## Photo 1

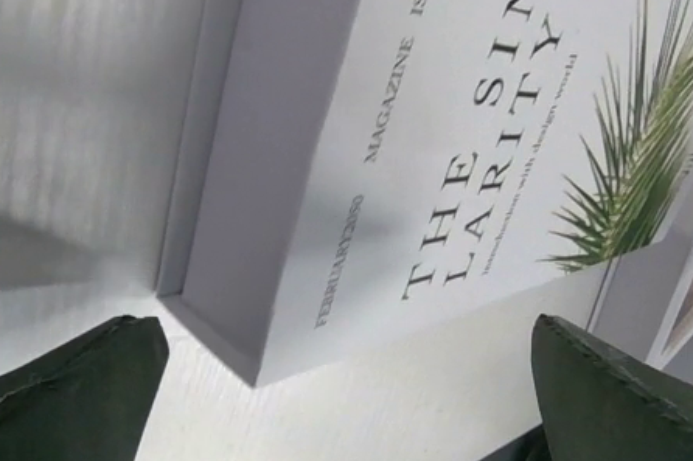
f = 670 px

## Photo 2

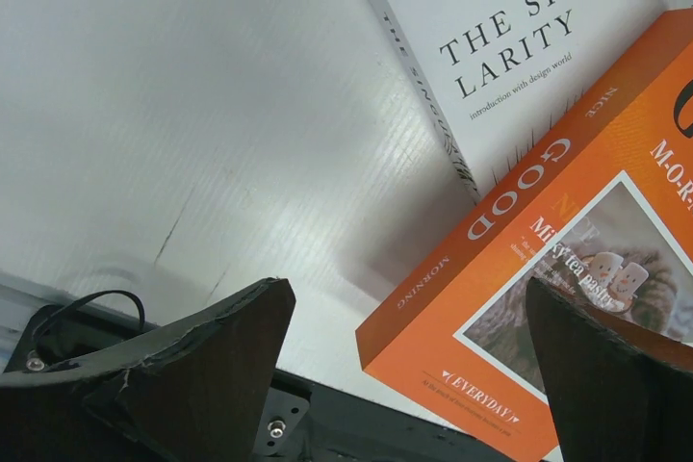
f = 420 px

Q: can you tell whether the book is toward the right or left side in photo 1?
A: Right
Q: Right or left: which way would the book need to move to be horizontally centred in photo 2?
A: Left
